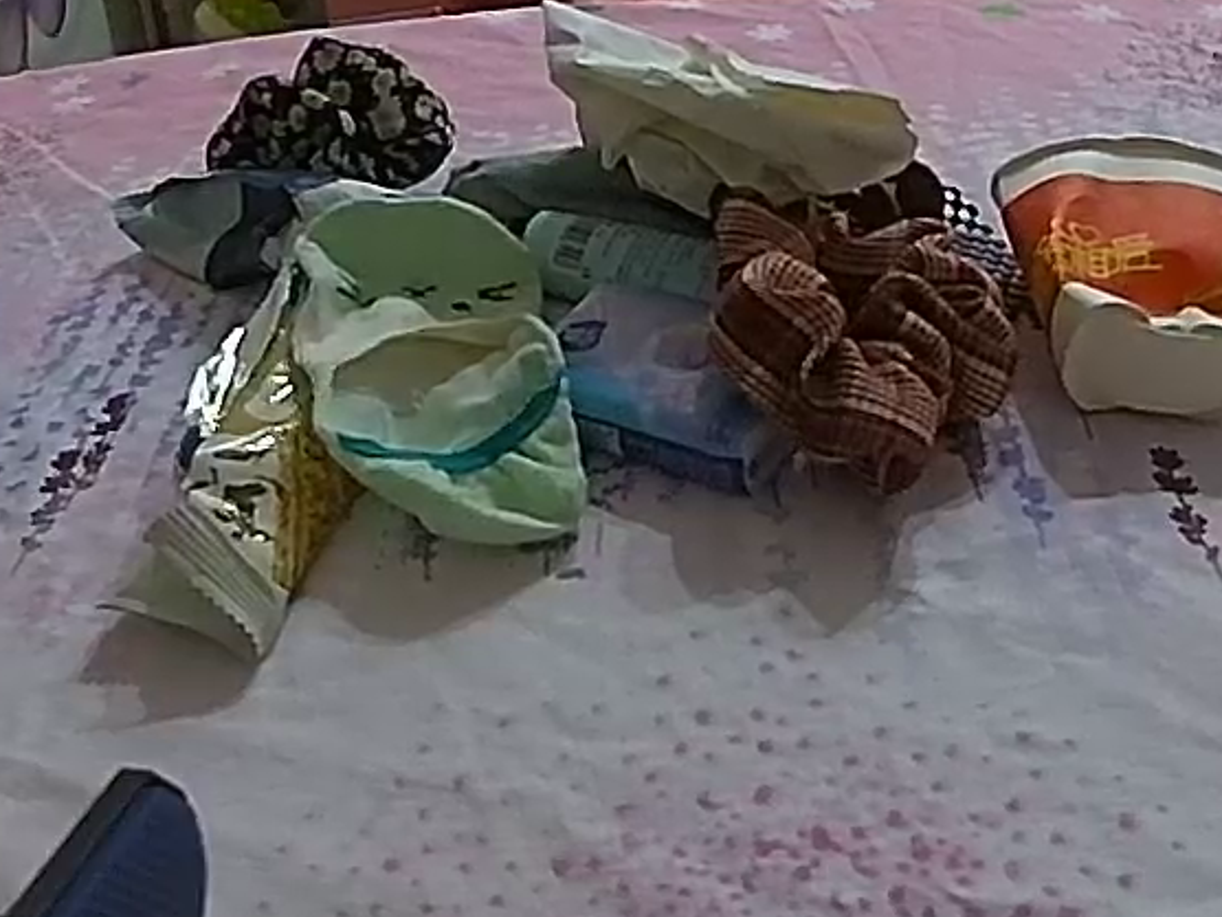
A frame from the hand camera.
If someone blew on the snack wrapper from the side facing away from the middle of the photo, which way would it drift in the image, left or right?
Right.
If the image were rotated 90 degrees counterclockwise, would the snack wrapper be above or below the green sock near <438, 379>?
Below.
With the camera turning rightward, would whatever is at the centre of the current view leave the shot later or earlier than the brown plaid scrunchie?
Earlier.
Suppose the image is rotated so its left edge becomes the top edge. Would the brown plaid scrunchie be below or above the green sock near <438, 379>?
Below.
